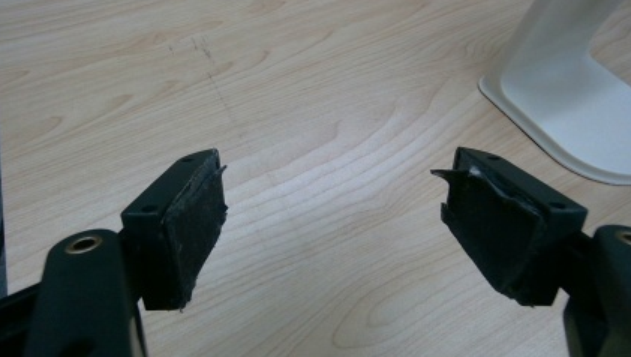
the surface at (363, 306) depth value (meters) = 0.179
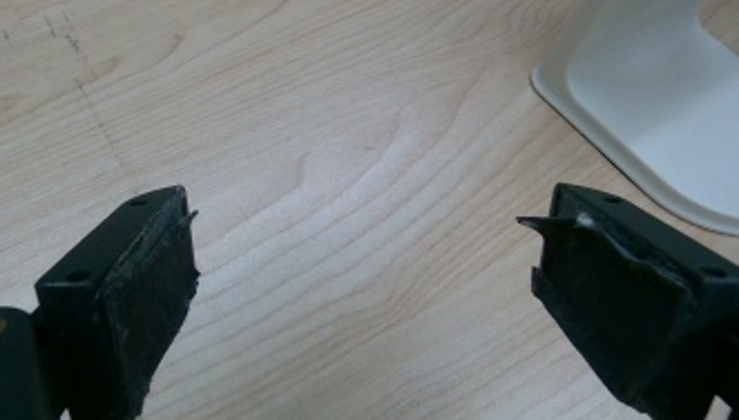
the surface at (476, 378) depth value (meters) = 0.177
